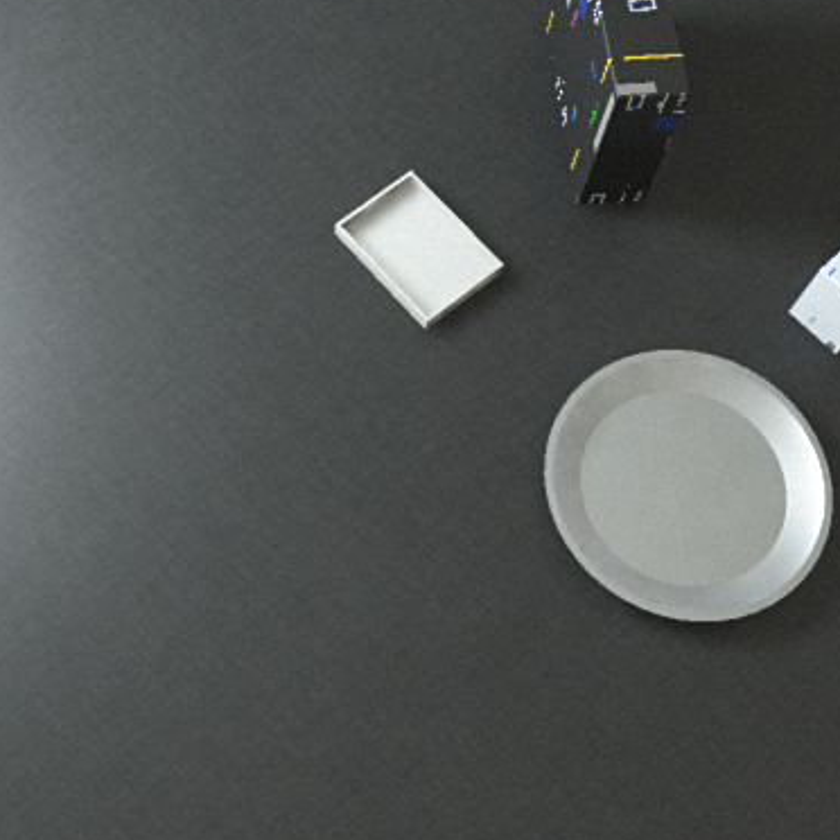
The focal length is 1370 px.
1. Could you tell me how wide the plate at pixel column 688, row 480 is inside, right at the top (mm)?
145
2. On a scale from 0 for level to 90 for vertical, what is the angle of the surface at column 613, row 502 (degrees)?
0
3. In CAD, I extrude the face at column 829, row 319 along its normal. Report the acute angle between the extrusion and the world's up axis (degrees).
90
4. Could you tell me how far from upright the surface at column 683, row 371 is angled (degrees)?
60
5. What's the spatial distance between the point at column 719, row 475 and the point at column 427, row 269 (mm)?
199
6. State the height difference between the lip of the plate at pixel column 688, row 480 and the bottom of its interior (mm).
9
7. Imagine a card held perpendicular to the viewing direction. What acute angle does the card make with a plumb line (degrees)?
67
